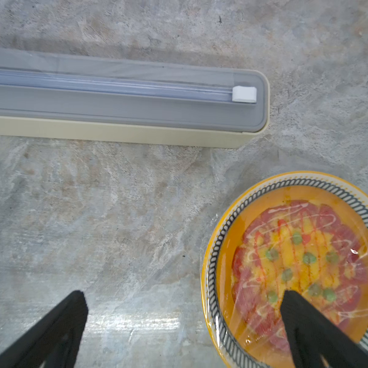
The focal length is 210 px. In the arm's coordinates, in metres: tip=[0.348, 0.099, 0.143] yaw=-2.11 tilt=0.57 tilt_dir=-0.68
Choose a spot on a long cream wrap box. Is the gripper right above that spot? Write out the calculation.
Long cream wrap box: pixel (85, 105)
Spot straight below the gripper: (178, 246)
Gap right in the image: about -0.081 m
Gap up in the image: about 0.117 m
Image right, in the arm's axes = (cos(yaw), sin(yaw)) = (cos(-2.11), sin(-2.11)) = (-0.513, -0.858)
Image up, in the arm's axes = (-sin(yaw), cos(yaw)) = (0.858, -0.513)
Move = gap right * image right + gap up * image up = -0.081 * (-0.513, -0.858) + 0.117 * (0.858, -0.513) = (0.142, 0.009) m
Target = tip + move = (0.348, 0.099) + (0.142, 0.009) = (0.490, 0.108) m
Length of the move = sqrt(0.142^2 + 0.009^2) = 0.142 m
Lined up (within 0.02 m)? 0.142 >= 0.02, so no
